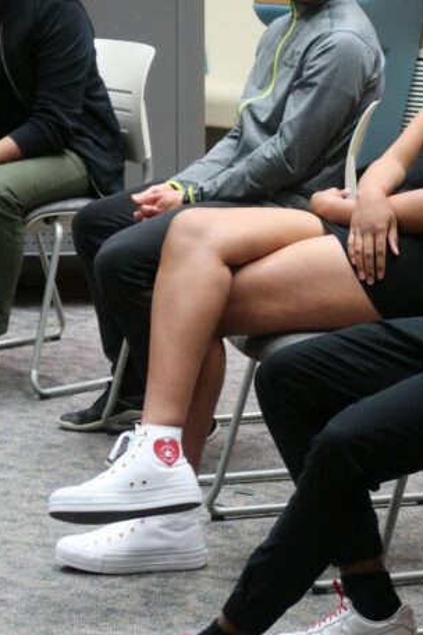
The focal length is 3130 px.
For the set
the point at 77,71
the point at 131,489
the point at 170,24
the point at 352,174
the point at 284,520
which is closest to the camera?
the point at 284,520

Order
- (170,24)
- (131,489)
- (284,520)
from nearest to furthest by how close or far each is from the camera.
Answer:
(284,520)
(131,489)
(170,24)

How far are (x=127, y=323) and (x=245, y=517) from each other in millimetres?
459

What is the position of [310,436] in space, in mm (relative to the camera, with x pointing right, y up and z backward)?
(159, -190, -4995)

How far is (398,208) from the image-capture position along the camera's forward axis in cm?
550

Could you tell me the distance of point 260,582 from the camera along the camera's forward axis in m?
4.43

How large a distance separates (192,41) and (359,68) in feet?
10.5

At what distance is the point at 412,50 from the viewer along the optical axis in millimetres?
12020

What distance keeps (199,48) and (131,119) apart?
5.44 feet

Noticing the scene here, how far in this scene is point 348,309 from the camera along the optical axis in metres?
5.46

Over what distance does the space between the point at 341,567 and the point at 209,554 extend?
106 centimetres

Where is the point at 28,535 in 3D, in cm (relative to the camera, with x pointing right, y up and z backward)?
(-35, -41, -597)

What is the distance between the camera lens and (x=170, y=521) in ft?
18.4

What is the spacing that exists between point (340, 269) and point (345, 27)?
109 centimetres

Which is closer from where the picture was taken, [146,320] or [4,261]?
[146,320]

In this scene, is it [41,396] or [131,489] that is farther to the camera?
[41,396]

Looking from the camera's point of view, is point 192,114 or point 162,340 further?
point 192,114

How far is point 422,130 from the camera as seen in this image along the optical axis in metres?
5.84

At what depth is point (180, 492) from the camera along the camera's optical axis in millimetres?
5493

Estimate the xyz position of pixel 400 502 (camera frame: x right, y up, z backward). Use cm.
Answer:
(34, -33, -559)

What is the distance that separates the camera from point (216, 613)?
5.33m

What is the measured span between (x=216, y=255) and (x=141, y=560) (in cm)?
56

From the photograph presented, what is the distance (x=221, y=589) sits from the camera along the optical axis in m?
5.51
